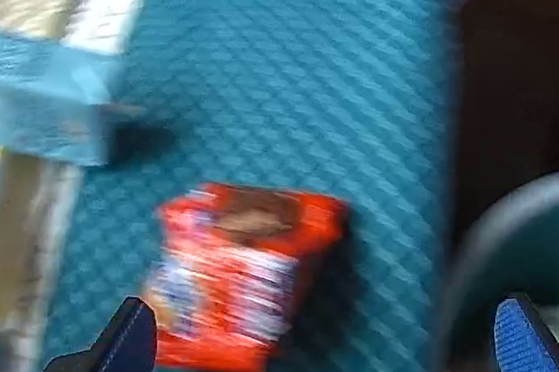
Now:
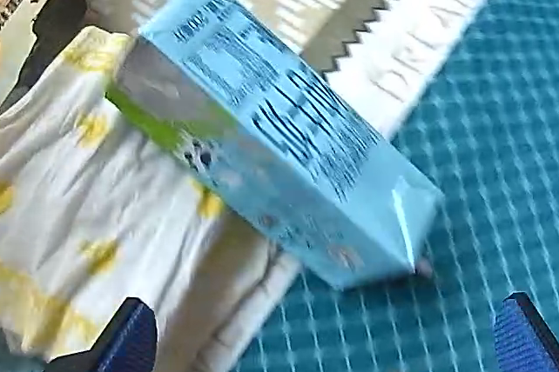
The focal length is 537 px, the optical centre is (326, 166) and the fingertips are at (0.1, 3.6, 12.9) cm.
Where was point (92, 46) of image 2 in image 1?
out of view
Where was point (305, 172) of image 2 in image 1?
[12, 79]
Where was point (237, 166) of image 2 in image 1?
out of view
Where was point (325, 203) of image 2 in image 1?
[32, 94]
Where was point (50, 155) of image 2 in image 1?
out of view
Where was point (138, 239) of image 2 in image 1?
out of view
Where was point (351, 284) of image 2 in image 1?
[104, 157]
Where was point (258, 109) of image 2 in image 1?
out of view
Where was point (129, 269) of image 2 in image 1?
out of view
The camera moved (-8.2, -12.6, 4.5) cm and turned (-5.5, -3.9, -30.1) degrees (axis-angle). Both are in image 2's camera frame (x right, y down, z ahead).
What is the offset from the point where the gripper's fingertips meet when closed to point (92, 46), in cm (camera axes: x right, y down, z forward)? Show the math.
Same point in image 1: out of view, so can't triangulate
Depth by eye ≈ 19.8 cm
Right of the camera ≈ -9.4 cm
Down from the camera ≈ -4.8 cm
From the fingertips = (right, down, depth) - fingertips = (-9.4, -4.8, 19.8) - (0.1, 3.6, 12.9) = (-9.5, -8.4, 6.9) cm
Between the fingers? no
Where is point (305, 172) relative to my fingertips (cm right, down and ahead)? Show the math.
Same point in image 1: (12, 79)
Lens distortion: too large to triangulate
Depth by eye ≈ 16.8 cm
Right of the camera = (x - centre x) * depth / focal length = (305 - 326) * 16.8 / 537 = -0.7 cm
Down from the camera = (y - centre y) * depth / focal length = (172 - 166) * 16.8 / 537 = 0.2 cm
From the fingertips = (right, down, depth) - fingertips = (-0.7, 0.2, 16.8) - (0.1, 3.6, 12.9) = (-0.8, -3.4, 3.9) cm
Between the fingers? no
